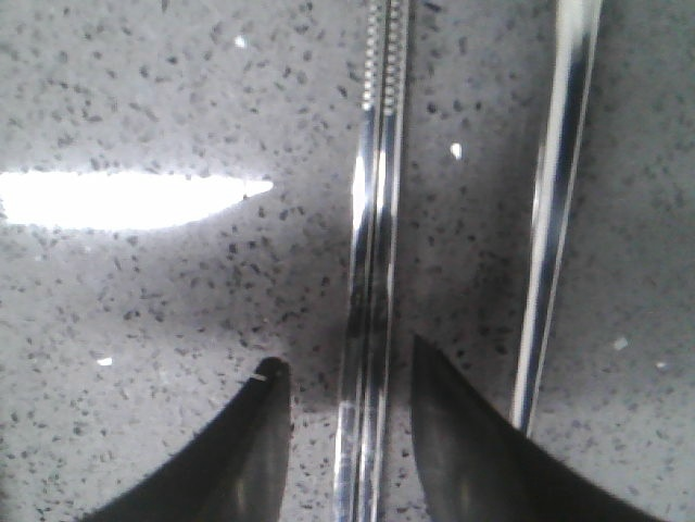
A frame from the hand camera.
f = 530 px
1. Say which is nearer to the lens: the spot at [407, 458] or the knife at [551, 196].
The knife at [551, 196].
2. Say which is nearer to the lens: the spot at [321, 102] or the spot at [668, 386].
The spot at [321, 102].
3. what's the real distance the speckled counter at [130, 303] to the spot at [115, 435]
Approx. 3.8 cm.
